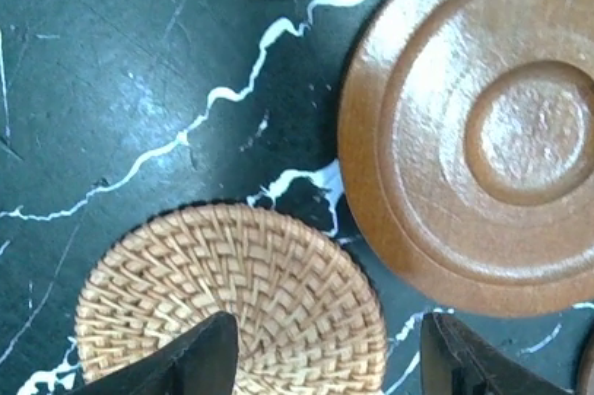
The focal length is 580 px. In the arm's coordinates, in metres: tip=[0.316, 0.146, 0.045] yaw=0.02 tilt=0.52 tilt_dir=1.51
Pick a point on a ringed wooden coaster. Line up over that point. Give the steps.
Ringed wooden coaster: at (537, 95)
Where the gripper would land: (325, 282)
Error right in the image ≈ 0.058 m
Error up in the image ≈ 0.055 m
Image right, in the arm's axes = (cos(yaw), sin(yaw)) = (cos(0.02), sin(0.02)) = (1.000, 0.020)
Image up, in the arm's axes = (-sin(yaw), cos(yaw)) = (-0.020, 1.000)
Move = error right × image right + error up × image up = 0.058 × (1.000, 0.020) + 0.055 × (-0.020, 1.000) = (0.057, 0.056) m
Goal = tip + move = (0.316, 0.146) + (0.057, 0.056) = (0.373, 0.202) m
Distance to move = √(0.057² + 0.056²) = 0.080 m
Lined up to begin with (within 0.02 m)? 0.080 ≥ 0.02, so no
